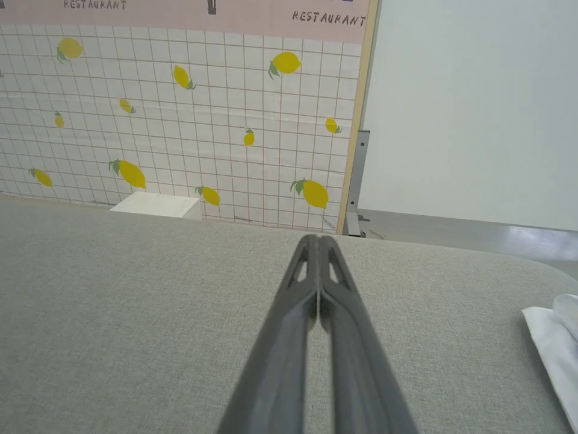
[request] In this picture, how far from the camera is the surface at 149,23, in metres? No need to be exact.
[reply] 0.74
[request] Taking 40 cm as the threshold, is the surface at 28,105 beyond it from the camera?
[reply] Yes.
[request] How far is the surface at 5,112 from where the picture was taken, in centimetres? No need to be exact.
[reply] 93
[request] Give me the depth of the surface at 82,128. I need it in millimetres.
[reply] 914
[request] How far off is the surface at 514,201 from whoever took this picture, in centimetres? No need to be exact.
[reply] 96
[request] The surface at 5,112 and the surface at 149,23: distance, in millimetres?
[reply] 588
